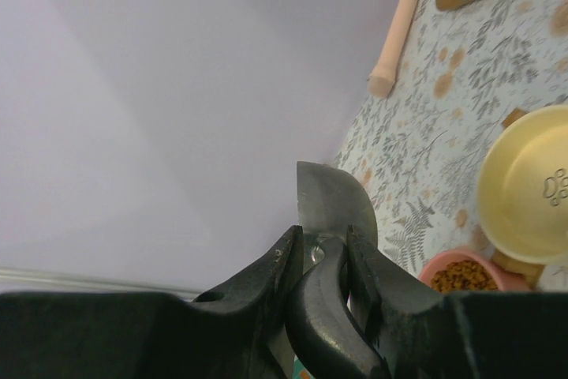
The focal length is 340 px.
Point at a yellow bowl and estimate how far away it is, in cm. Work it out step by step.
Location: (556, 185)
Edges: (567, 105), (567, 264)
Apparent size = 264 - 105 = 159 px
Physical size ≈ 12.2 cm
Distance from the camera = focal length × physical size / apparent size = 340 × 12.2 / 159 = 26.1 cm
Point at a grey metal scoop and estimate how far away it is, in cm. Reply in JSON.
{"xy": [332, 197], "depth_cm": 16.8}
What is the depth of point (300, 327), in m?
0.089
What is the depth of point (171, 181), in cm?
83.8
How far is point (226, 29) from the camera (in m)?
0.642
